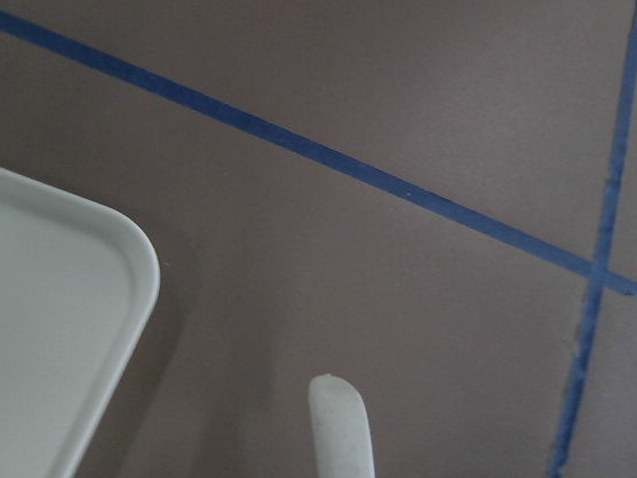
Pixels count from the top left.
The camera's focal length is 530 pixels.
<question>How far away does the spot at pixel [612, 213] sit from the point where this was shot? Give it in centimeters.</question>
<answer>31.9</answer>
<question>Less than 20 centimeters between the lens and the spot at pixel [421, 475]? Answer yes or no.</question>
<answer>No.</answer>
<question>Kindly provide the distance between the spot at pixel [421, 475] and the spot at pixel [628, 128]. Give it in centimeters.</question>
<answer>24.8</answer>
